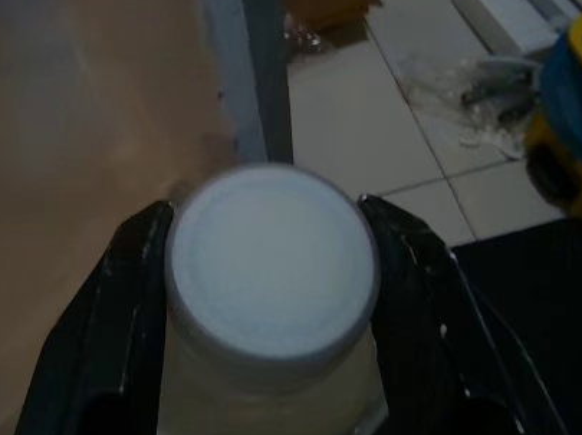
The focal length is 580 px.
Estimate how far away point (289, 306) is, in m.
0.083
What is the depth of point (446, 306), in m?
0.074
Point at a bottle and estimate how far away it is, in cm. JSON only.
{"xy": [272, 378], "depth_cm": 8.0}
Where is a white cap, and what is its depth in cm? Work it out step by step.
Pixel: (272, 276)
Edge pixels: (169, 249), (377, 285)
Size in pixels = √((377 − 169)² + (285 − 249)²) = 211 px
Actual size ≈ 3.2 cm
Depth = focal length × actual size ÷ size in pixels = 580 × 3.2 ÷ 211 = 8.8 cm
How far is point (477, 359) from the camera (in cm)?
6.8
